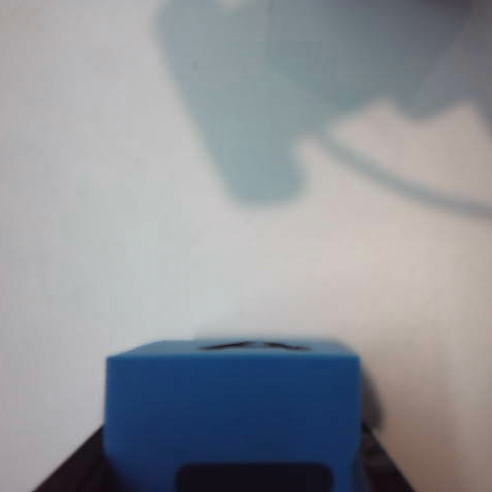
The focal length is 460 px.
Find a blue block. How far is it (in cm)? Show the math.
Position in the image: (228, 410)
Opposite edges: (106, 416), (360, 416)
Span in the image = 360 - 106 = 254 px
Actual span ~ 4.8 cm
Distance = focal length * actual span / span in the image = 460 * 4.8 / 254 = 8.7 cm
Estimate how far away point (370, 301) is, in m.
0.147
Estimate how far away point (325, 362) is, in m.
0.090
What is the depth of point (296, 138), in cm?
16.0
